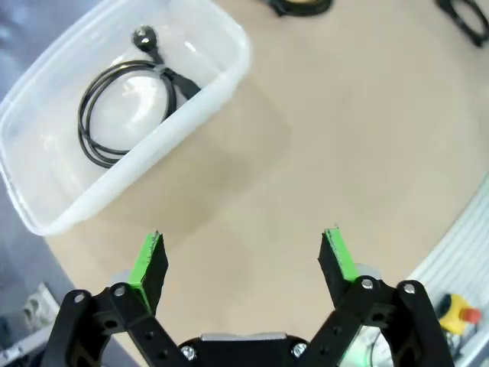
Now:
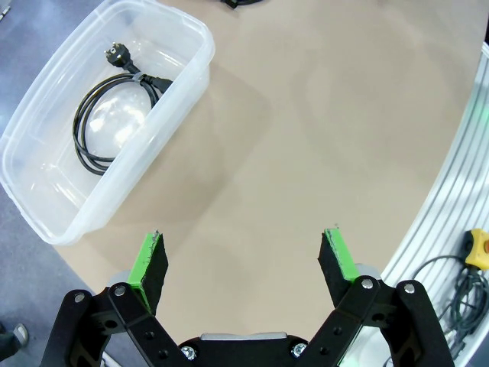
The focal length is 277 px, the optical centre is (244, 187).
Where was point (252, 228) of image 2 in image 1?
[244, 257]
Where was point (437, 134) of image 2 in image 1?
[449, 202]
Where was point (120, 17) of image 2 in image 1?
out of view
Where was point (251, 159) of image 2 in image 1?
[260, 186]
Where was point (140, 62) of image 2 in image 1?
[166, 52]
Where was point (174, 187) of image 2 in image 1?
[173, 196]
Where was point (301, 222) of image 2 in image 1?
[294, 261]
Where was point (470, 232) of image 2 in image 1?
[450, 295]
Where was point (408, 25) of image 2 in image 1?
[449, 81]
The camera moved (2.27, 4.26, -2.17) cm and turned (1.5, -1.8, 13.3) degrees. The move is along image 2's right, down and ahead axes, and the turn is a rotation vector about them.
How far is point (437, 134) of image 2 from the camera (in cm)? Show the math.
In image 1: (449, 202)
Lens distortion: too large to triangulate
Depth by eye ≈ 38.3 cm
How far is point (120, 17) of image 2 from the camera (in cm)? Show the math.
In image 1: out of view, so can't triangulate
Depth by eye ≈ 34.2 cm
